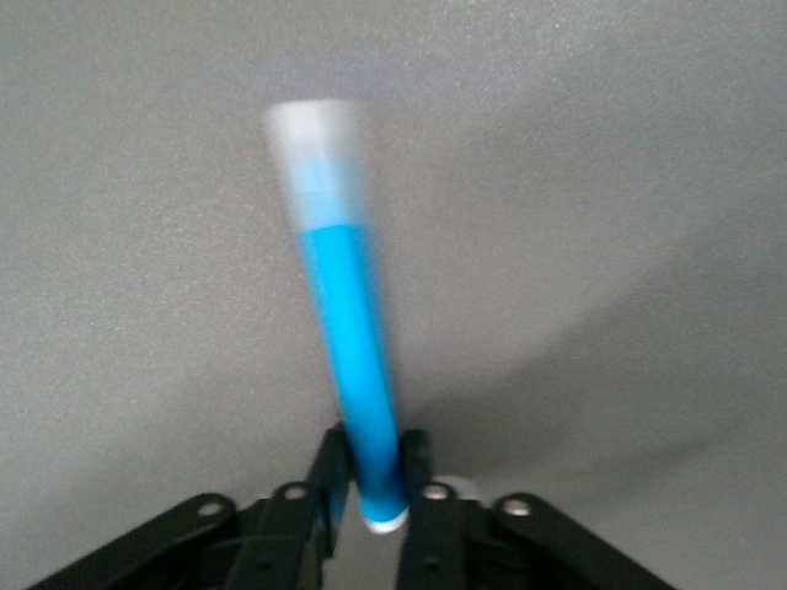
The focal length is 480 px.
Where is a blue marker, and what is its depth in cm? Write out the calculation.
Location: (346, 333)
Edges: (307, 101), (373, 530)
Apparent size = √((373 − 307)² + (530 − 101)²) = 434 px
Real size ≈ 13.4 cm
Depth = focal length × real size ÷ apparent size = 480 × 13.4 ÷ 434 = 14.8 cm
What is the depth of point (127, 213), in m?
0.148
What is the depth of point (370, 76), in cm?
13.7
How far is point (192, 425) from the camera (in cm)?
15.9
